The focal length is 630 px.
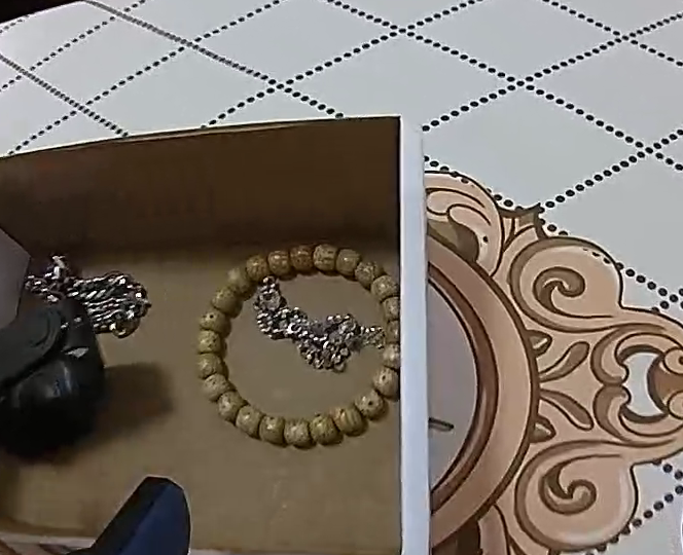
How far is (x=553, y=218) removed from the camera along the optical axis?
0.23m

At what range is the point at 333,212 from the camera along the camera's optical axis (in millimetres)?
221

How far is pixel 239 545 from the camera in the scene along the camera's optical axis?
0.659 ft

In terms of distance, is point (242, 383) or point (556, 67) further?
point (556, 67)

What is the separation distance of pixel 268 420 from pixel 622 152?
176 mm

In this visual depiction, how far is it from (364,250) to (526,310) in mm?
63

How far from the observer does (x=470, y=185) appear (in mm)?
245

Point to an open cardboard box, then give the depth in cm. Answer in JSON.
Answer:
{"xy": [409, 331], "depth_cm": 14.9}

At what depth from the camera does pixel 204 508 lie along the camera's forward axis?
20.8 centimetres

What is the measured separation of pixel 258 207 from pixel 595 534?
6.28 inches

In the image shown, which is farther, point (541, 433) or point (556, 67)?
point (556, 67)

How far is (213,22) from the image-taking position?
0.31m

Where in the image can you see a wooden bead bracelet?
(301, 346)

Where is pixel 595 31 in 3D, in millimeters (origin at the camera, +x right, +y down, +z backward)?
(118, -120, -271)

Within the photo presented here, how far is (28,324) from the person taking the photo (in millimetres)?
185

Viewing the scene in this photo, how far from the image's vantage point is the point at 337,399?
0.21m

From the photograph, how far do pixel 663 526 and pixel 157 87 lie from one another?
0.29 metres

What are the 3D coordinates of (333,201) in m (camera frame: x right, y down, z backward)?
(-0.003, -0.026, -0.215)

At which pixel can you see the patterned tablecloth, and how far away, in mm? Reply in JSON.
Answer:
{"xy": [595, 74], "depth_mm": 260}

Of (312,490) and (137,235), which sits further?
(137,235)
